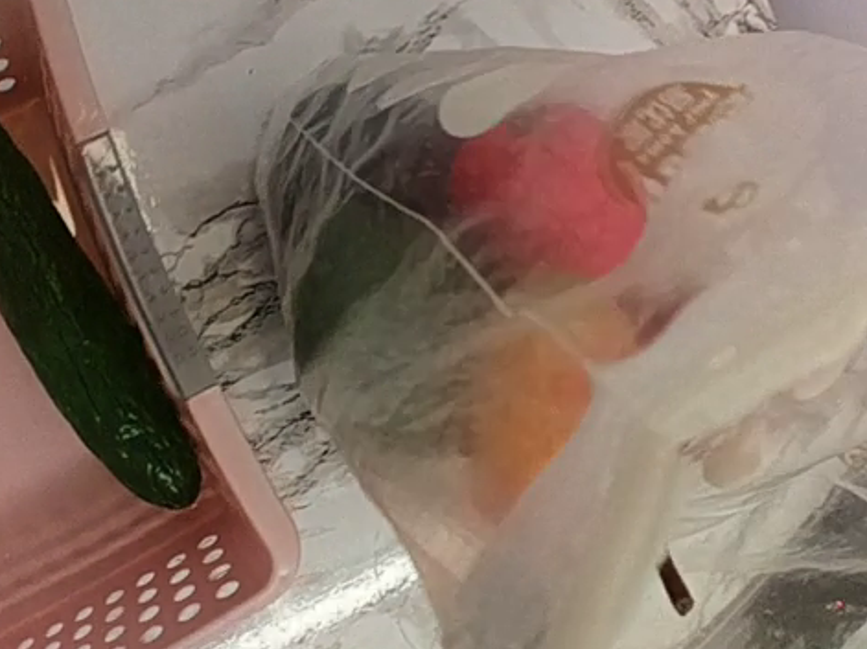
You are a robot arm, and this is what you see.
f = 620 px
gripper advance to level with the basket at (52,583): 4.7 centimeters.
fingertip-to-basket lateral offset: Left: 17.9 centimeters.
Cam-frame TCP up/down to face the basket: Down.
